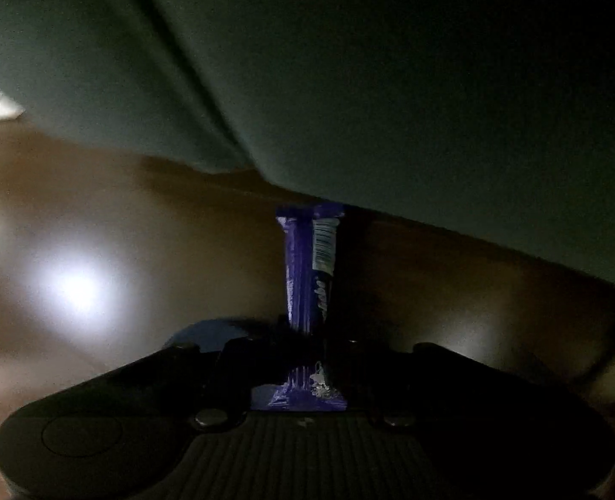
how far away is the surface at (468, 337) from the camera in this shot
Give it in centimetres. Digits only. 15.1
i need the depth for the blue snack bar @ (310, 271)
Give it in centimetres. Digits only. 11.5
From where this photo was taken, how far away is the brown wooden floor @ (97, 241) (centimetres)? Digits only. 16.6
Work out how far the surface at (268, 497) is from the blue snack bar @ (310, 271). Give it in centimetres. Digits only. 8.4
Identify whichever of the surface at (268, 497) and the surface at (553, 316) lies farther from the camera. surface at (553, 316)
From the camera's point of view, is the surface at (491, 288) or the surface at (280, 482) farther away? surface at (491, 288)
